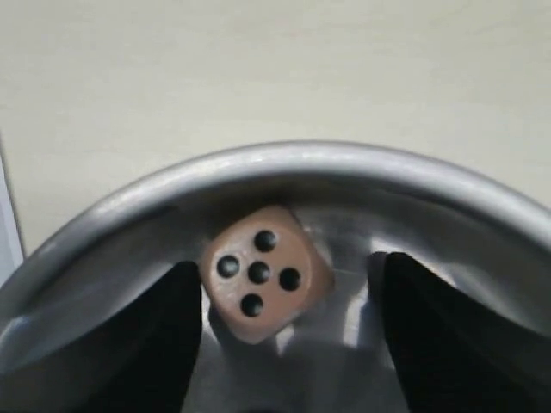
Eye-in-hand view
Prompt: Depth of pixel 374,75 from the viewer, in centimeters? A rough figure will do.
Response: 14

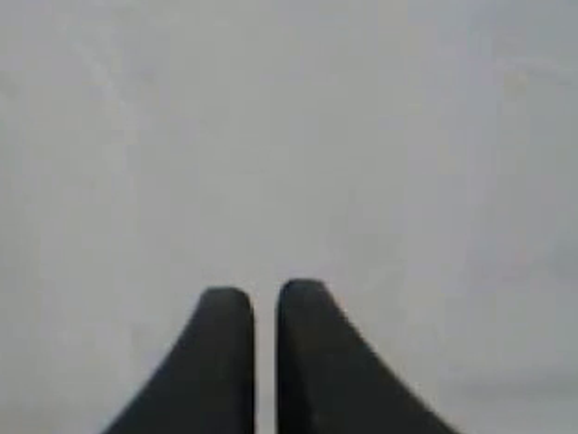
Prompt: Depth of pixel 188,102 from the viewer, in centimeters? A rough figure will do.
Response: 71

